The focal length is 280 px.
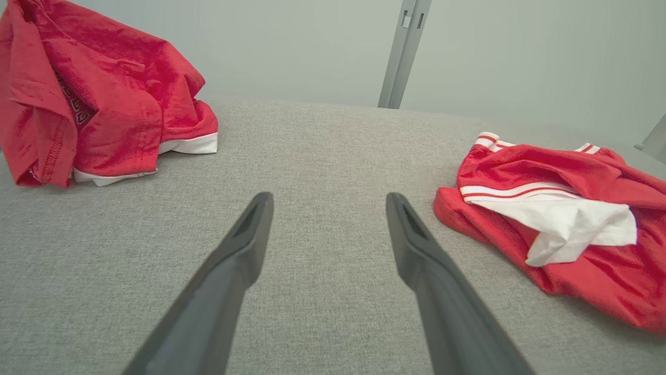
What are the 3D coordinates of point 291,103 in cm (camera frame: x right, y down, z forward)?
(-6.0, -12.2, 40.9)

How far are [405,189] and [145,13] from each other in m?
0.640

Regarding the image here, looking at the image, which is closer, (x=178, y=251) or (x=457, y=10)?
(x=178, y=251)

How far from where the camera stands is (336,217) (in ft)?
0.799

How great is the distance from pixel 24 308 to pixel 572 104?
125.9 centimetres

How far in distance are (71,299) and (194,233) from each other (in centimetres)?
8.1

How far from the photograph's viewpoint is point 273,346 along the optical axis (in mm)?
164

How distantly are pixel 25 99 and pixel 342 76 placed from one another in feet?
2.144

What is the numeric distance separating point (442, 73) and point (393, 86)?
140mm

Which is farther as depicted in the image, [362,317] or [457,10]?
[457,10]

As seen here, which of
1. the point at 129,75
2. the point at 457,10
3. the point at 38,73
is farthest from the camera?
the point at 457,10

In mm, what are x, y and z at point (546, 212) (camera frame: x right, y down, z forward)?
(164, 19, 221)

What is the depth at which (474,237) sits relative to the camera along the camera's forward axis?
25.1cm

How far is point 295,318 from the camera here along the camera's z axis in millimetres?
177

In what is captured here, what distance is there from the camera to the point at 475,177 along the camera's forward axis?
277 mm

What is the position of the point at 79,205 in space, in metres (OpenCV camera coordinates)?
(-0.201, 0.015, 0.209)

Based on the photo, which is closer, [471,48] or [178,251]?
[178,251]

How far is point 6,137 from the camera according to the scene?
0.199 m

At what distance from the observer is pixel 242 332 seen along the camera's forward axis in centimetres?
16.6

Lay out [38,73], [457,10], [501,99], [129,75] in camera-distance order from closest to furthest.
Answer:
[38,73], [129,75], [457,10], [501,99]

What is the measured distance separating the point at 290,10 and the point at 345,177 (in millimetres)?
507

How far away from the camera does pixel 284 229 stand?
0.737 feet

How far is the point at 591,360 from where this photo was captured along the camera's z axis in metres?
0.192
